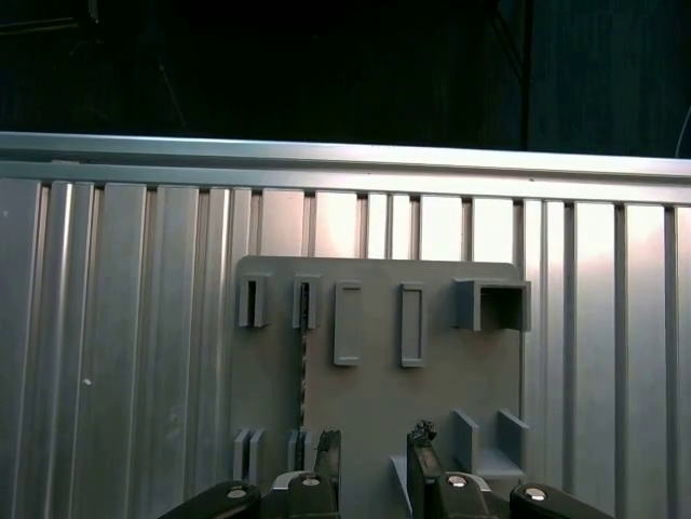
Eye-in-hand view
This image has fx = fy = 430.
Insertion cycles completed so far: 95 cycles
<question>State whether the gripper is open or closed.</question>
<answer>Open.</answer>
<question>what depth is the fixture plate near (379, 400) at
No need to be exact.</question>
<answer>31 centimetres</answer>
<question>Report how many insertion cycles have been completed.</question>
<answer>So far, 95 cycles have been completed.</answer>
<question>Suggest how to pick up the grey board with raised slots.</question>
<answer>Grip a raised part firmly and lift slowly.</answer>
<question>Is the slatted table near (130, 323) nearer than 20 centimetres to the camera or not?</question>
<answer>No</answer>
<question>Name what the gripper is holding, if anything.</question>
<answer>Nothing.</answer>
